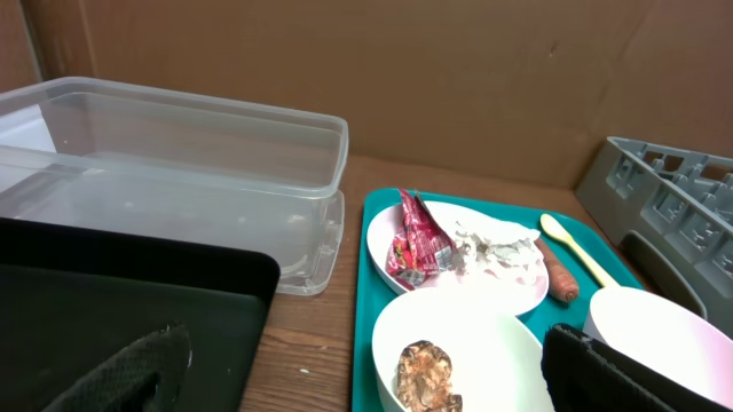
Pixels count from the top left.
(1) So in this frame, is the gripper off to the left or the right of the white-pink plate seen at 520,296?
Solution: left
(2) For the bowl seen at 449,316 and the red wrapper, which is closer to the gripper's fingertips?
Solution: bowl
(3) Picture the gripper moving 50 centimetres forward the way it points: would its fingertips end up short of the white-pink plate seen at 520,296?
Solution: no
